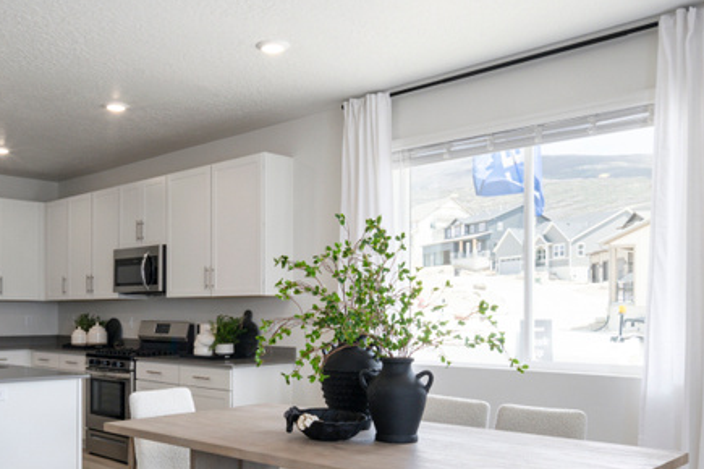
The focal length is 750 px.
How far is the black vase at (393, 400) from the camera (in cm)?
249.8
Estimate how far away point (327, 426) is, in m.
2.562
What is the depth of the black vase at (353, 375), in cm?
264.6
